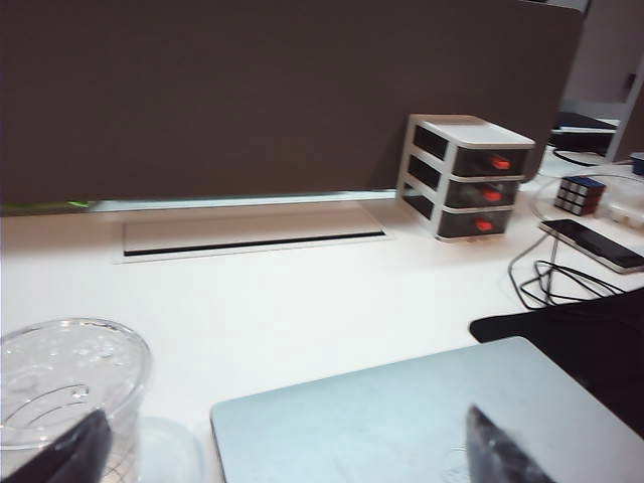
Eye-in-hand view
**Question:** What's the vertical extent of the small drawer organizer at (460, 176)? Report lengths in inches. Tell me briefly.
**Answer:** It's 6.2 in tall.

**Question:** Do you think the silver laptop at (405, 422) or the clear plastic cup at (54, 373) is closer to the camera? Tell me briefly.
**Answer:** The clear plastic cup is closest.

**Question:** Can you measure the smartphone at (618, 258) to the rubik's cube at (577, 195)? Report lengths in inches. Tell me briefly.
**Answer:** The distance is about 7.9 in.

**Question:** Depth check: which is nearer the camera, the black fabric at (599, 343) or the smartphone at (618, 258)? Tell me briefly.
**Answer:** That would be the black fabric.

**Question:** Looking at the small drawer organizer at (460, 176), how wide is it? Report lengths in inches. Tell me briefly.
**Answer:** Best guess: 7.5 in.

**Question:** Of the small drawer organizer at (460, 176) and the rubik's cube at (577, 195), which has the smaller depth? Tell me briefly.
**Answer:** The small drawer organizer is nearer.

